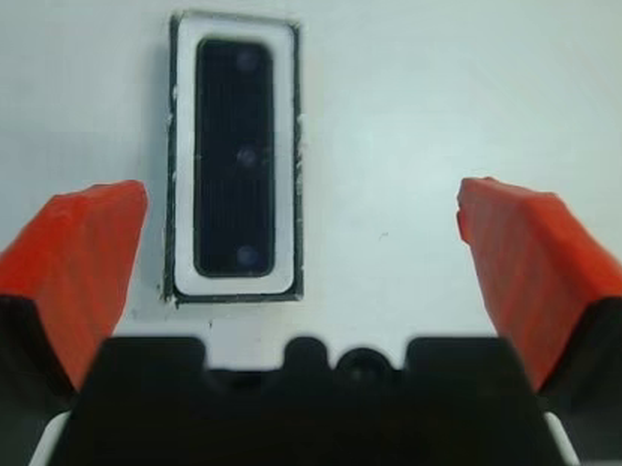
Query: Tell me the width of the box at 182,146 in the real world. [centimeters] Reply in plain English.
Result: The width of the box at 182,146 is 4.7 cm.
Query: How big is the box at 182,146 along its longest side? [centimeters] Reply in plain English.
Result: The maximum extent of the box at 182,146 is roughly 10.7 cm.
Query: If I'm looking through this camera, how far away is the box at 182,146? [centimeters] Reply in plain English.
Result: The depth of the box at 182,146 is 16.1 cm.
